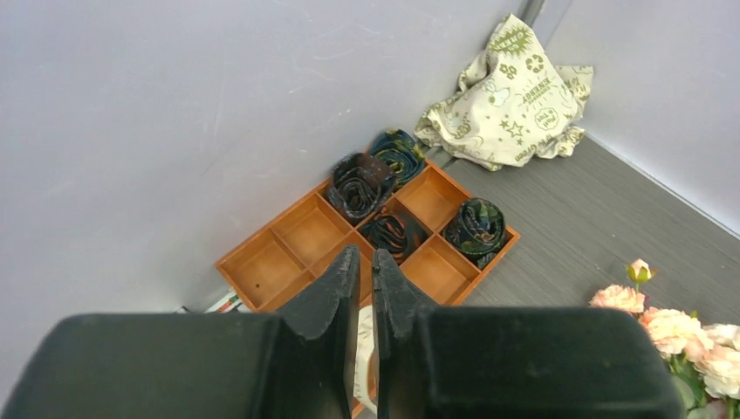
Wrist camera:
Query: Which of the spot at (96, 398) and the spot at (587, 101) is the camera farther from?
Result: spot at (587, 101)
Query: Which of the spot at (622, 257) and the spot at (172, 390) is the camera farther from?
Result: spot at (622, 257)
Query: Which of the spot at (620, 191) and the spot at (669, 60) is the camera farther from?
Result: spot at (620, 191)
